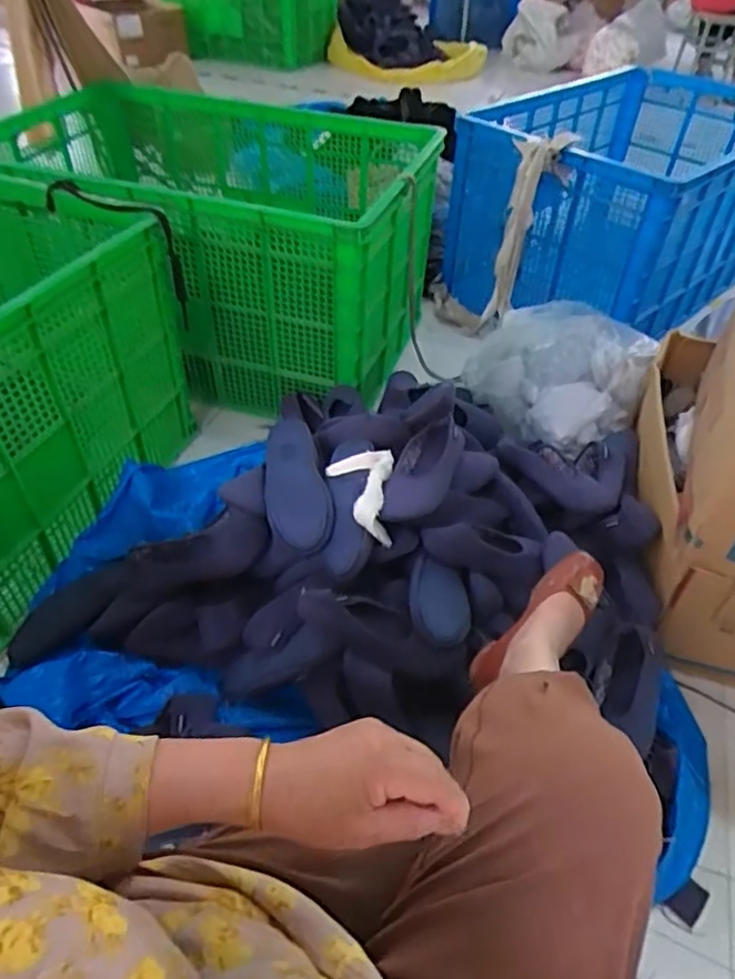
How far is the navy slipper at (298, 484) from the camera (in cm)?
106.1
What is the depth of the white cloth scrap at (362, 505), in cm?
102.8
